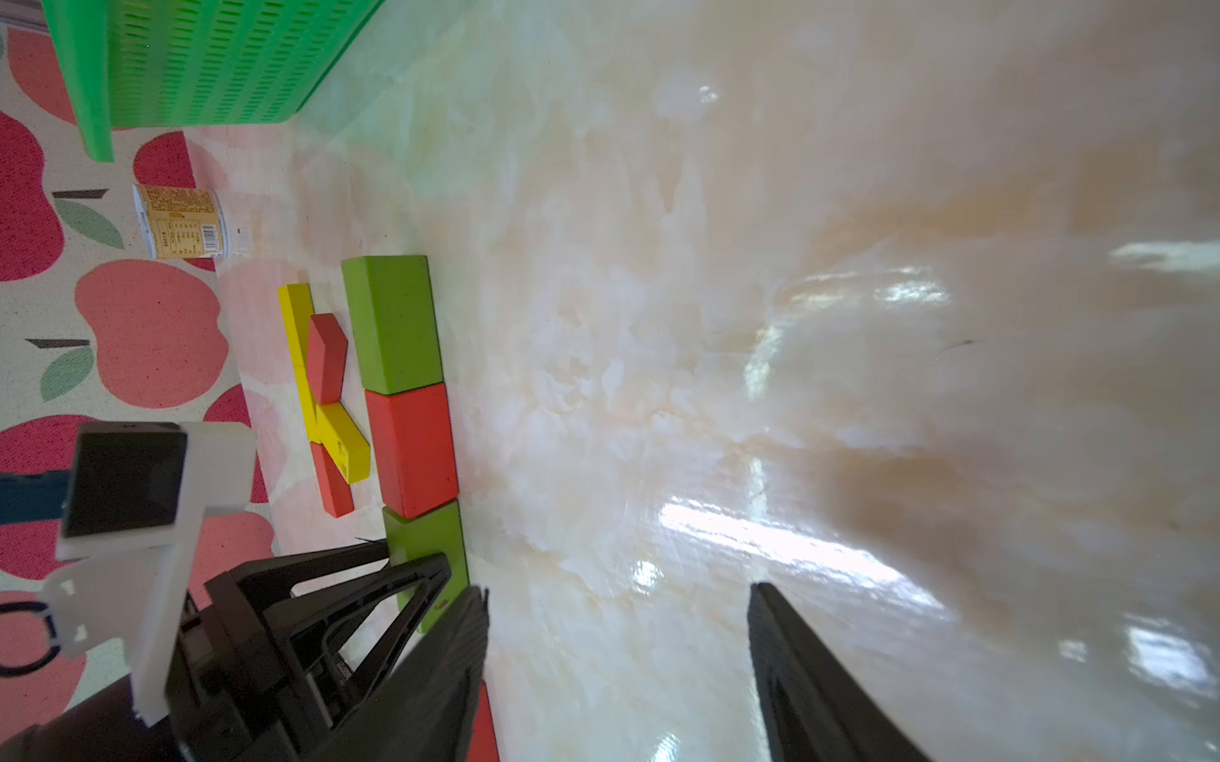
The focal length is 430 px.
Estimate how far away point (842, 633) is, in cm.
11.6
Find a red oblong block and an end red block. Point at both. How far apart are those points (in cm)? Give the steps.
Red oblong block: at (332, 496), depth: about 35.2 cm
End red block: at (328, 342), depth: about 29.7 cm
Offset in the image plane: about 12.0 cm
Depth offset = 35.2 - 29.7 = 5.5 cm
Distance = sqrt(offset in the image plane^2 + depth offset^2) = sqrt(12.0^2 + 5.5^2) = 13.2 cm
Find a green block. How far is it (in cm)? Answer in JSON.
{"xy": [387, 284], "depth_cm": 19.9}
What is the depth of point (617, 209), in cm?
13.8
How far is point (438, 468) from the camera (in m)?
0.224
